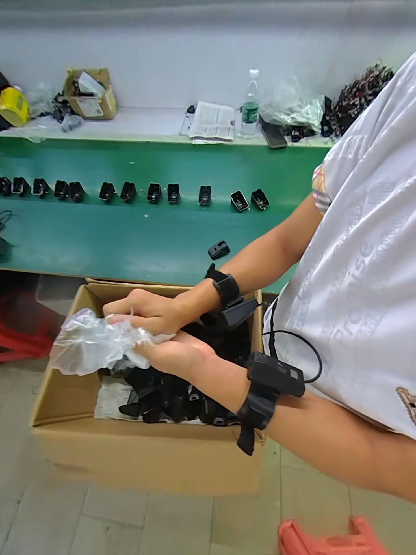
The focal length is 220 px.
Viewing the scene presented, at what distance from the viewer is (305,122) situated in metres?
0.947

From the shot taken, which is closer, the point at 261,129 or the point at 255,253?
the point at 255,253

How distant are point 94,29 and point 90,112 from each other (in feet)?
0.929

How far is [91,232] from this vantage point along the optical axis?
86.6cm

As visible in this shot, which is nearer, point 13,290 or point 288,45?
point 288,45

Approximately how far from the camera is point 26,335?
3.980 feet

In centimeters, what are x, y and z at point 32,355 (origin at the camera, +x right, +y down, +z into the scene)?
(-103.0, 45.5, 129.1)

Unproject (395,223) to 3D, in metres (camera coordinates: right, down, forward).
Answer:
(0.164, -0.047, 0.192)

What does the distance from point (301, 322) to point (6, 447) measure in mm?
1738

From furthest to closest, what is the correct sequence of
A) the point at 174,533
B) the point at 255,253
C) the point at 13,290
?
1. the point at 13,290
2. the point at 174,533
3. the point at 255,253

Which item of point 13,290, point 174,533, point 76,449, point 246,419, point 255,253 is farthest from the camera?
point 13,290

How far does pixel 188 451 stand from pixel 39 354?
1.304 meters

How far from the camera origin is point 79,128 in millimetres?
1049

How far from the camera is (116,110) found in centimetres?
106.9

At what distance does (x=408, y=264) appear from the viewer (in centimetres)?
18.3

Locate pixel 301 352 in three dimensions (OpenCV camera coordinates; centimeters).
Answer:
(14.8, 11.9, 34.7)

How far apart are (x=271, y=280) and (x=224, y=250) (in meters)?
0.340

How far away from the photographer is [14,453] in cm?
119.6

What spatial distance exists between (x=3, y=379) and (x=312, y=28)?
223.5 centimetres

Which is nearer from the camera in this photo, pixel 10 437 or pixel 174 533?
pixel 174 533

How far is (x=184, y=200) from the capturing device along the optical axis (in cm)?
83.7

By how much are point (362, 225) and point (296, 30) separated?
107.3 centimetres

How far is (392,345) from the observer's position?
0.665 feet
